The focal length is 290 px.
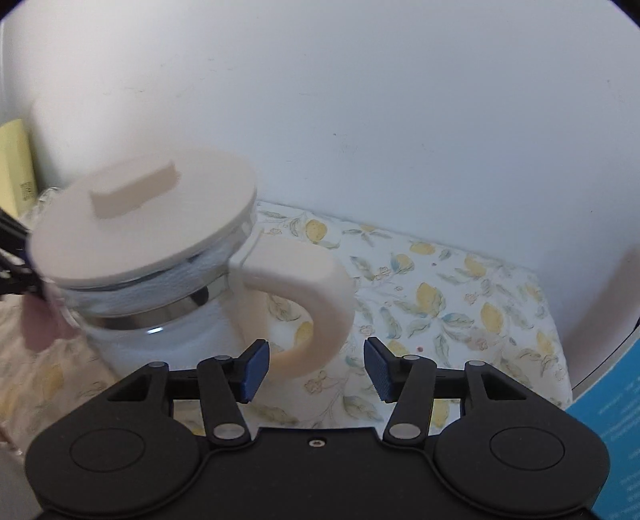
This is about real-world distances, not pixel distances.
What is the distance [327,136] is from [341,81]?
80 millimetres

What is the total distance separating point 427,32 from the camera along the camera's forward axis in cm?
24.5

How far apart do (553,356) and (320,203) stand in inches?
16.50

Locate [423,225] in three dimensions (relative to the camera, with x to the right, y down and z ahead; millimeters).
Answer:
(160, -78, 422)

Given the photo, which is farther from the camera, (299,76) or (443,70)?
(299,76)

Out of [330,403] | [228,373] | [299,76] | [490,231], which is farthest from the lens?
[490,231]

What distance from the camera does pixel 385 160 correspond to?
37.4 cm

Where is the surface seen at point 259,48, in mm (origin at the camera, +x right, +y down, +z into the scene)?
(-75, -305, 305)

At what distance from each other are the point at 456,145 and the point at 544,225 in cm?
19.3

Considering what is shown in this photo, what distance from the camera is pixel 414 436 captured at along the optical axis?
54mm

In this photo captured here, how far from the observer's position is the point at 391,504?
0.122ft

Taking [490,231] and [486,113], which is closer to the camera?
[486,113]

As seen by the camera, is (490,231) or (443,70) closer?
(443,70)

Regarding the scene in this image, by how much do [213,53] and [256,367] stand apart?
16.96 inches

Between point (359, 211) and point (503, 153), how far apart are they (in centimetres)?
23.1

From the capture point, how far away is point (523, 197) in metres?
0.34

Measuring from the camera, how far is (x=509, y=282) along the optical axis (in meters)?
0.41

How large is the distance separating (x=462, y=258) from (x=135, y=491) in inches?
19.14

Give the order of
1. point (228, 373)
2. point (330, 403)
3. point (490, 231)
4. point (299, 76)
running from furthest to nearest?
point (490, 231) → point (299, 76) → point (330, 403) → point (228, 373)

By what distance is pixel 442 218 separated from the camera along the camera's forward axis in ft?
1.33

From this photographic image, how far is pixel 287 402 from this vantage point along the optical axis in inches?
10.36

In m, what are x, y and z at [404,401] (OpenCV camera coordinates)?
(0.023, 0.032, 0.070)

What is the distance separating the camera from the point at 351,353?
308 mm
